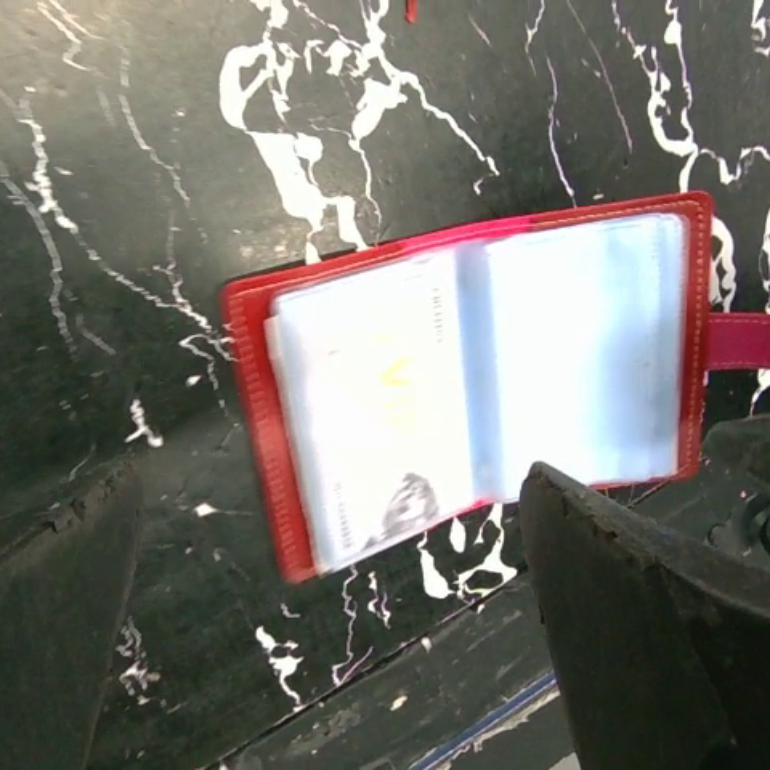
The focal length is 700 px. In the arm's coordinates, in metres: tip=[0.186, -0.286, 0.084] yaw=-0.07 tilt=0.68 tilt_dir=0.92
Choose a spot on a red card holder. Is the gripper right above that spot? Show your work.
Red card holder: at (733, 340)
Where the gripper would land: (244, 389)
Gap right in the picture ≈ 0.160 m
Gap up in the picture ≈ 0.007 m
Picture right, in the arm's axes = (cos(yaw), sin(yaw)) = (cos(-0.07), sin(-0.07)) = (0.998, -0.070)
Picture up, in the arm's axes = (-sin(yaw), cos(yaw)) = (0.070, 0.998)
Move = gap right × picture right + gap up × picture up = 0.160 × (0.998, -0.070) + 0.007 × (0.070, 0.998) = (0.160, -0.004) m
New position = tip + move = (0.186, -0.286) + (0.160, -0.004) = (0.346, -0.290) m
Length of the move = √(0.160² + (-0.004)²) = 0.160 m
Lined up (within 0.02 m)? 0.160 ≥ 0.02, so no
